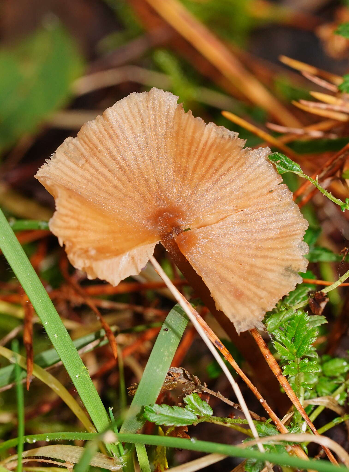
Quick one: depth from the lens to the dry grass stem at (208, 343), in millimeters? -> 67 millimeters.
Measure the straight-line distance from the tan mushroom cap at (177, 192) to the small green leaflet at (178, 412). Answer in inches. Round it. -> 1 inch.
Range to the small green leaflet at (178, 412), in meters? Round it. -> 0.06 meters.
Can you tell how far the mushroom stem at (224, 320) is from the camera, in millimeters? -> 72 millimeters.
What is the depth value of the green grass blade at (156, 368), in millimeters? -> 68 millimeters.
